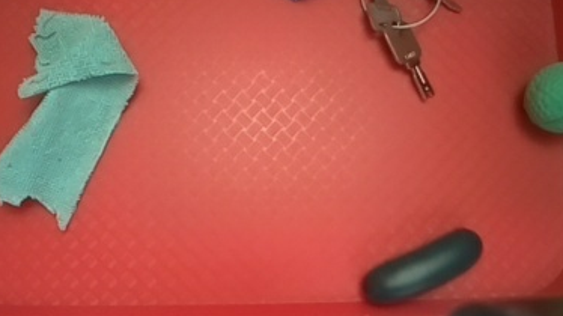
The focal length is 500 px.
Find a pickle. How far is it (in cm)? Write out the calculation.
Position in the image: (425, 268)
Endpoints: (365, 296), (483, 242)
Size in the image = sqrt((483 - 365)**2 + (296 - 242)**2) = 130 px
Actual size ~ 7.6 cm
Depth = focal length * actual size / size in the image = 500 * 7.6 / 130 = 29.2 cm
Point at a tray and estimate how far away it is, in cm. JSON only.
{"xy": [253, 294], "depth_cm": 30.1}
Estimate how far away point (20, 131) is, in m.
0.30
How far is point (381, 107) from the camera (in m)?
0.31
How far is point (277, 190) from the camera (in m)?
0.31
